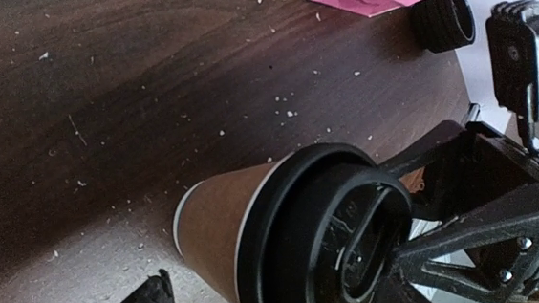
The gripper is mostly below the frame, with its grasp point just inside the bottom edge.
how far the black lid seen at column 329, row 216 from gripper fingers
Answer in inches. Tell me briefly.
Close to 1.2 inches.

